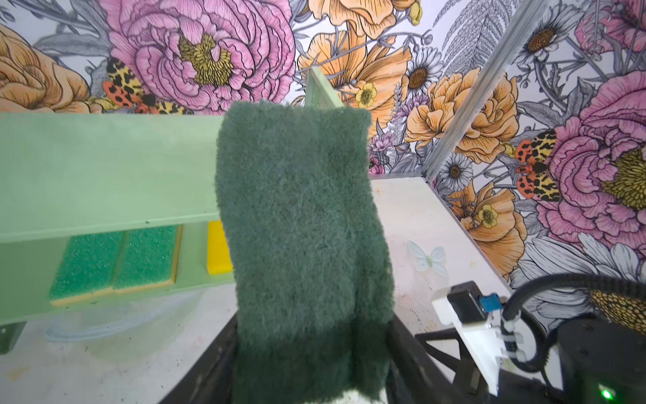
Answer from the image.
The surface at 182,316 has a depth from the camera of 41.8 centimeters.
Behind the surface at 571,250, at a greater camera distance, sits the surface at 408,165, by 32.2 centimeters.
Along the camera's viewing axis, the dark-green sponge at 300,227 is 8.8 centimeters out.
